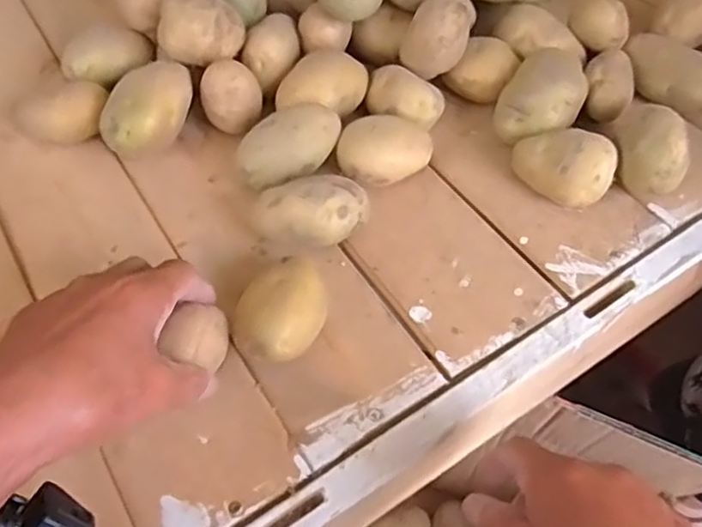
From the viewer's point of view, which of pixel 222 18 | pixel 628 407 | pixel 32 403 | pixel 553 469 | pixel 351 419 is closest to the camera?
pixel 32 403

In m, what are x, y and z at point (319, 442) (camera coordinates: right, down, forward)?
(-0.019, 0.106, 0.406)

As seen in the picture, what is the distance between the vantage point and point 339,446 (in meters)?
0.405

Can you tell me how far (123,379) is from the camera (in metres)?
0.319

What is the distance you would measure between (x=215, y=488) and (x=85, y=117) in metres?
0.307

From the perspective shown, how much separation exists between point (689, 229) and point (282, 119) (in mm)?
300

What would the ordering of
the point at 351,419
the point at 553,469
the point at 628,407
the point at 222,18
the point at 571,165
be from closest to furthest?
the point at 553,469
the point at 351,419
the point at 571,165
the point at 222,18
the point at 628,407

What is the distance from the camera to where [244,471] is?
0.398 metres

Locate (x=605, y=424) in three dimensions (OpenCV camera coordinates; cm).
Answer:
(19.2, 12.2, 51.8)

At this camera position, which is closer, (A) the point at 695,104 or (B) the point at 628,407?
(A) the point at 695,104

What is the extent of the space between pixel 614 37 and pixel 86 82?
41.9 cm

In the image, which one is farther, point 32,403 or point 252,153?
point 252,153

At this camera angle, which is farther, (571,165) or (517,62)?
(517,62)

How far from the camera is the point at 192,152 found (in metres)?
0.550

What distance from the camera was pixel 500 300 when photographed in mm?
460

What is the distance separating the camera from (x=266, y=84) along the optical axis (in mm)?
550

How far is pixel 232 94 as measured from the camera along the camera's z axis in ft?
1.702

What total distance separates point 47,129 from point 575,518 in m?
0.465

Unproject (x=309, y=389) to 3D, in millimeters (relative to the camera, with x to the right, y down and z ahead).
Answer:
(-26, 79, 429)

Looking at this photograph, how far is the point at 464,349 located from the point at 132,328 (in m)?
0.208

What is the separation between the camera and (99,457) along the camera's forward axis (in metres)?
0.406

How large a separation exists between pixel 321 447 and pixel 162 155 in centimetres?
26.9

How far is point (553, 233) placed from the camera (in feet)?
1.609
